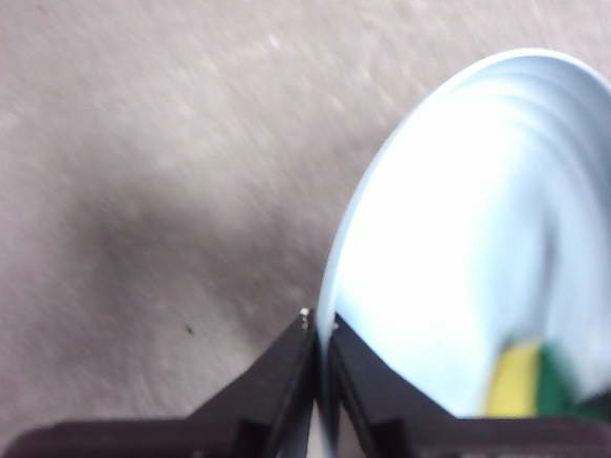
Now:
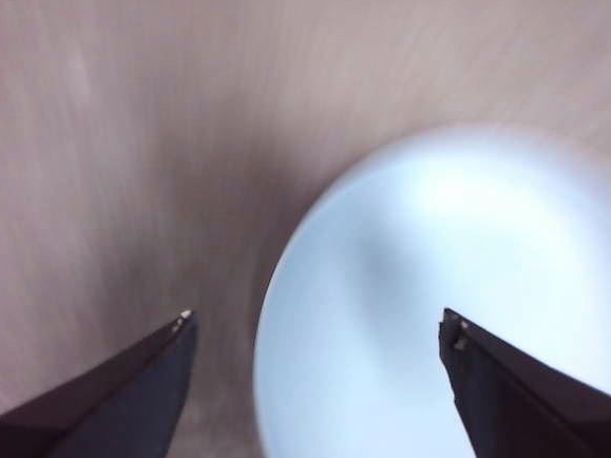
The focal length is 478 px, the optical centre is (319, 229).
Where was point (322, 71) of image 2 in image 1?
[106, 104]
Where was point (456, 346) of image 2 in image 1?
on the gripper
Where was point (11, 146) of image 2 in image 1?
out of view
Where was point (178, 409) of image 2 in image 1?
on the gripper
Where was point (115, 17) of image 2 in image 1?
out of view
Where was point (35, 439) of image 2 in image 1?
on the gripper
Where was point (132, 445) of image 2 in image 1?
on the gripper
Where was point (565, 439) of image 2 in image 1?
on the gripper
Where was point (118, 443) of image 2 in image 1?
on the gripper
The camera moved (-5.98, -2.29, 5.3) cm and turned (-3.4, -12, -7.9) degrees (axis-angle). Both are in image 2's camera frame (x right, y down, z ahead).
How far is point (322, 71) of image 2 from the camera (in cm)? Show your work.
In image 1: (106, 104)
Lens distortion: small
With the camera's turn undone = (106, 104) rotated by (3.4, 12, 7.9) degrees = (234, 62)
Disparity in x = 234 - 322 = -88 px
Pixels from centre = 234 - 319 = -85 px
Depth = (focal length · move right - pixels from centre · move ahead) / disparity = (478 · (-5.98) - (-85) · 5.3) / (-88) = (-2858.44 - (-450.5)) / (-88) = -2407.94 / (-88) = 27.4 cm
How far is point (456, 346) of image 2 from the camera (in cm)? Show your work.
In image 1: it moves with the camera, so can't triangulate
Depth ≈ 11.8 cm
